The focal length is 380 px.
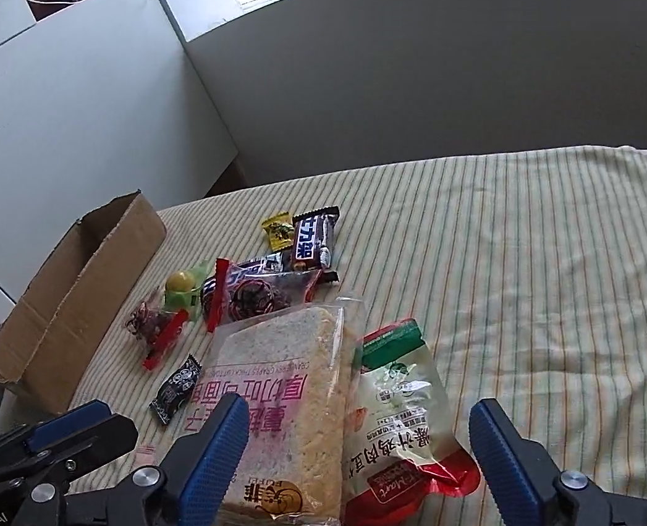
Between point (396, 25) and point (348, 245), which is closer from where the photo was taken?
point (348, 245)

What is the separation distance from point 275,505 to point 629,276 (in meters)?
0.230

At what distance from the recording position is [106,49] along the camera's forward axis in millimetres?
545

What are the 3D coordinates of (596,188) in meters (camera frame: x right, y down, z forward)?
(0.209, -0.064, 0.236)

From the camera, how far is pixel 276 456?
5.47 inches

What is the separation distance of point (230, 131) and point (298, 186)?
584 mm

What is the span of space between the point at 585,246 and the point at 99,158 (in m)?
0.685

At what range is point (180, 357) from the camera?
0.899 feet

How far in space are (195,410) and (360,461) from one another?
0.088 m

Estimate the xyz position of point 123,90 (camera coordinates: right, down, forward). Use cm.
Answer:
(-38.1, -33.2, 59.4)

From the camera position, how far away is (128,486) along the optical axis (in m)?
0.066

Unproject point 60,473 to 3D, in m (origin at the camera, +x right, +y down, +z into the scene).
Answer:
(-0.112, 0.081, 0.111)

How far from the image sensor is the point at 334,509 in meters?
0.124

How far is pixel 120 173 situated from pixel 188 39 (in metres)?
0.369

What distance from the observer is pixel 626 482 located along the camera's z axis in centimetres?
10.3

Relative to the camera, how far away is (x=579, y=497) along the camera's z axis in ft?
0.182

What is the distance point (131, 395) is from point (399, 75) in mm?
687

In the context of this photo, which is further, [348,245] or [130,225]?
[130,225]

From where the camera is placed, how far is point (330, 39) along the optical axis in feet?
2.140

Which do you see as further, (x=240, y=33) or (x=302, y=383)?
(x=240, y=33)

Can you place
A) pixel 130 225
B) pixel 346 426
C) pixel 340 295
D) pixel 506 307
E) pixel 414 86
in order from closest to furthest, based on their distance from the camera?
pixel 346 426 < pixel 506 307 < pixel 340 295 < pixel 130 225 < pixel 414 86

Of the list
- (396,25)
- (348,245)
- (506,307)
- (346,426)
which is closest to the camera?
(346,426)

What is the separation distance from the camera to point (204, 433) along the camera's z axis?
0.092m
